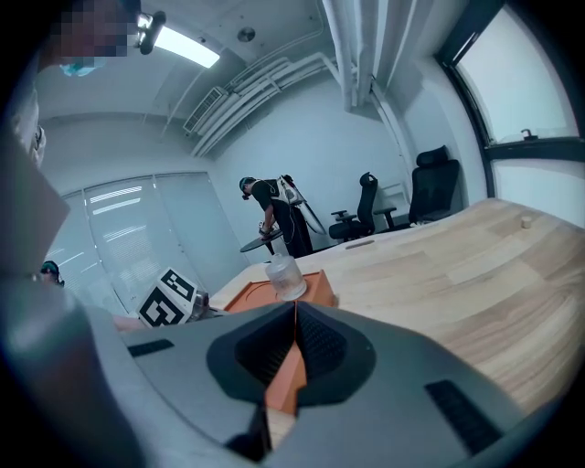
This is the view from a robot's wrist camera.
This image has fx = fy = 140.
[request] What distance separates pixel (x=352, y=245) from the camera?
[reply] 1.8 feet
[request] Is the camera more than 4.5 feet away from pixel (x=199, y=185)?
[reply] yep
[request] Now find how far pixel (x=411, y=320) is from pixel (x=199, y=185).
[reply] 9.9 feet
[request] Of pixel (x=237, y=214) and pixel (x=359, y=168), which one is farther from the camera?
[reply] pixel (x=237, y=214)
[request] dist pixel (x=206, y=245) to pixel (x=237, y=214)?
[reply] 2.8 feet
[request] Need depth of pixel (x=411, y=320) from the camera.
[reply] 0.6 feet
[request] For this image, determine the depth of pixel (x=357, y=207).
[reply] 6.2 feet
